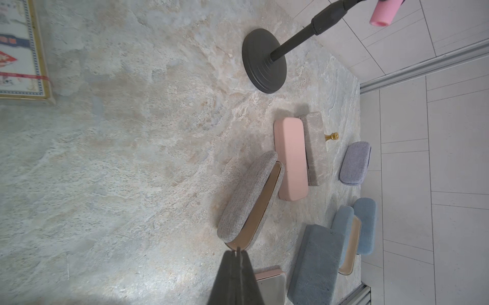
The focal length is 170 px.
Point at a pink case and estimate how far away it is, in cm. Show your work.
Position in the image: (287, 126)
Edge pixels: (288, 117), (294, 200)
Size in the image = √((294 − 288)² + (200 − 117)²) = 83 px
Real size ≈ 15.9 cm
Distance = focal length × real size / size in the image = 170 × 15.9 / 83 = 32.6 cm
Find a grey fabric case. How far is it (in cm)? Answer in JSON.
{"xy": [357, 157], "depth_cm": 50.8}
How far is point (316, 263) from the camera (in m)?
0.359
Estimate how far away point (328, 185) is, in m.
0.483
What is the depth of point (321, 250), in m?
0.362
